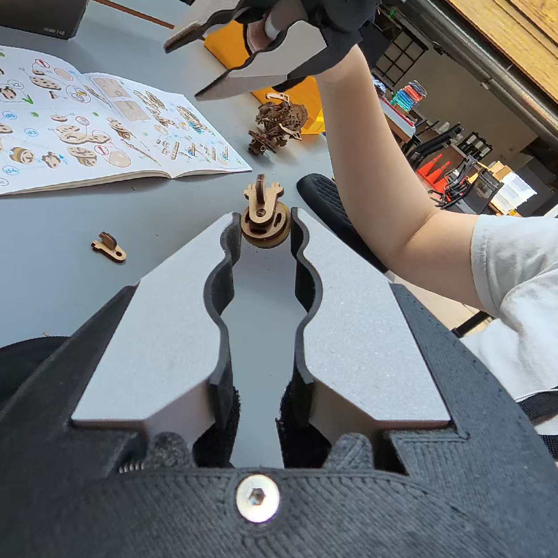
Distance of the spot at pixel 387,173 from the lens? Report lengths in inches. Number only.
15.1

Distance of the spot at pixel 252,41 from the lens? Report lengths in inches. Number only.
11.3

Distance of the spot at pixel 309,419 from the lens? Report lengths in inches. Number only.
3.1

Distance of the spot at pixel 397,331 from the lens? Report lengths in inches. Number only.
3.3

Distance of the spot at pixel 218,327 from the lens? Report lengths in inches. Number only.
3.3

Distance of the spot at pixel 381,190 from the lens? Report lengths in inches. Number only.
15.5

